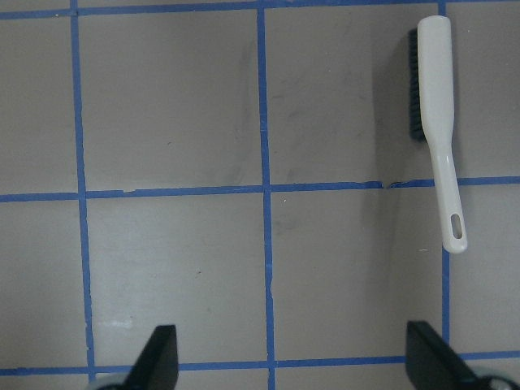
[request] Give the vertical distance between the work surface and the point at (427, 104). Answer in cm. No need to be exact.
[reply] Its height is 5 centimetres.
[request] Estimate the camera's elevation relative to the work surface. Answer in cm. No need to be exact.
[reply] It's 50 centimetres up.
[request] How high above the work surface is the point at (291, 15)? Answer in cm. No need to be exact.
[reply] Its height is 0 centimetres.
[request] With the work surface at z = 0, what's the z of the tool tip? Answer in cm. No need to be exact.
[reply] I'd estimate 34 centimetres.
